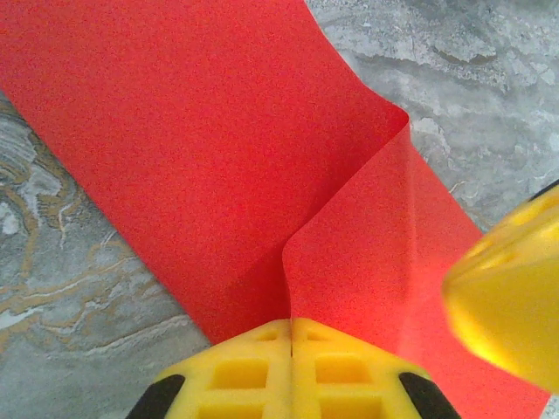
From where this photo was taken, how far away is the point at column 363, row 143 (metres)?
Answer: 0.120 m.
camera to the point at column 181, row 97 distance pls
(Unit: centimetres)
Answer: 9.9 cm.
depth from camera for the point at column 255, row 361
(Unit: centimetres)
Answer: 7.1 cm.
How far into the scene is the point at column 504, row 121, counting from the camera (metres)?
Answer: 0.152 m.
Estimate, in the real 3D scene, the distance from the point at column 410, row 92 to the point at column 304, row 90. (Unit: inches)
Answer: 1.9 in.
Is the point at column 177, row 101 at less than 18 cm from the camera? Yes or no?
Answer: Yes.
